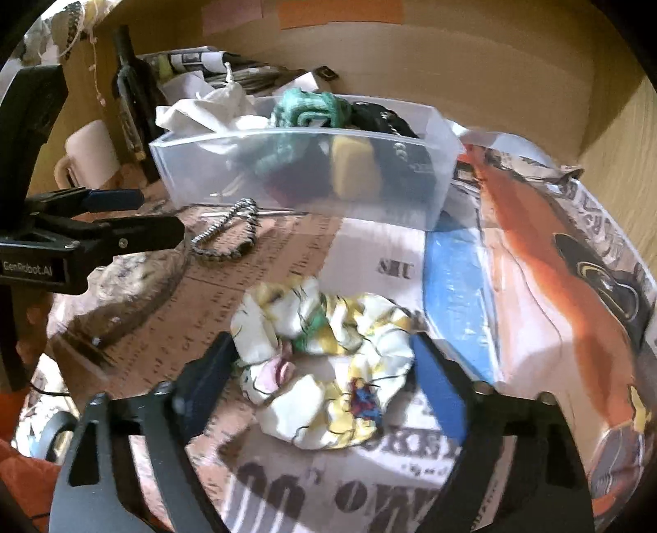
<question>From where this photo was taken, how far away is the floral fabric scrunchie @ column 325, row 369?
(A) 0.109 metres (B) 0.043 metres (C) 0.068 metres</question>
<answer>A</answer>
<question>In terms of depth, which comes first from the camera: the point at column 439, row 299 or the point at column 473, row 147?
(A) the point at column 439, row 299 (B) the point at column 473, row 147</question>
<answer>A</answer>
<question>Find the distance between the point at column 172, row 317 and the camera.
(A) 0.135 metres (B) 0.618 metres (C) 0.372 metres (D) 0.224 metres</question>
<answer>A</answer>
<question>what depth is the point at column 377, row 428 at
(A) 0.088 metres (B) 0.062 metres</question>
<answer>A</answer>
